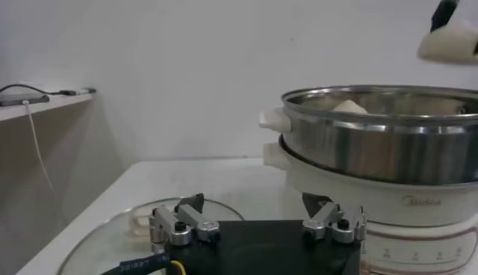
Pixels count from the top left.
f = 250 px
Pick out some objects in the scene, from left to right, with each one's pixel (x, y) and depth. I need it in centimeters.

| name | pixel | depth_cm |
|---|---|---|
| black electronic device | [5, 100] | 49.2 |
| stainless steel steamer pot | [399, 134] | 24.3 |
| white electric cooker | [414, 230] | 27.5 |

